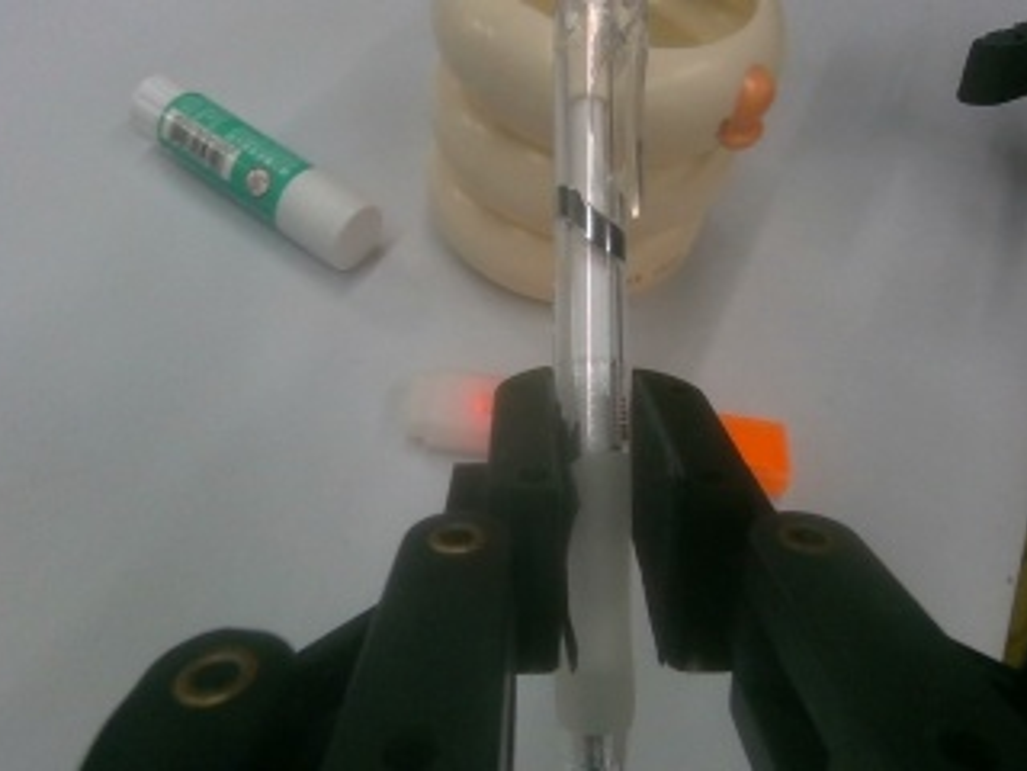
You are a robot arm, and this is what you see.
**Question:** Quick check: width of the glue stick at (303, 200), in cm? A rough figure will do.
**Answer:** 2

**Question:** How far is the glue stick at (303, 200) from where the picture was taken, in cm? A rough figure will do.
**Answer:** 23

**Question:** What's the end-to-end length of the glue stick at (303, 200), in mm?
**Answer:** 101

